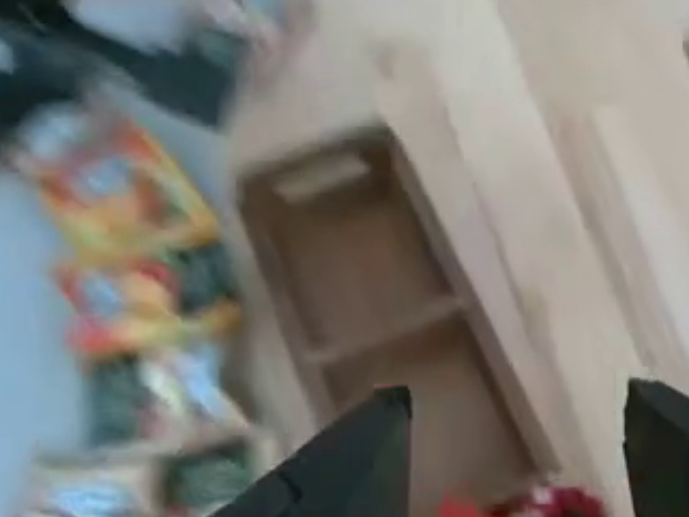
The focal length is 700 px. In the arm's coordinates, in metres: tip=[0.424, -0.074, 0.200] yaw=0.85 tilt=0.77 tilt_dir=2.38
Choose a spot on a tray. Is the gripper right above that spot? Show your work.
Tray: pixel (361, 269)
Going straight down, the gripper lands at: (465, 506)
Error right in the picture ≈ -0.045 m
Error up in the picture ≈ 0.111 m
Picture right, in the arm's axes = (cos(yaw), sin(yaw)) = (cos(0.85), sin(0.85)) = (0.660, 0.751)
Picture up, in the arm's axes = (-sin(yaw), cos(yaw)) = (-0.751, 0.660)
Move = error right × picture right + error up × picture up = -0.045 × (0.660, 0.751) + 0.111 × (-0.751, 0.660) = (-0.113, 0.039) m
Goal = tip + move = (0.424, -0.074) + (-0.113, 0.039) = (0.311, -0.035) m
Distance to move = √((-0.113)² + 0.039²) = 0.120 m
Lined up (within 0.02 m)? 0.120 ≥ 0.02, so no
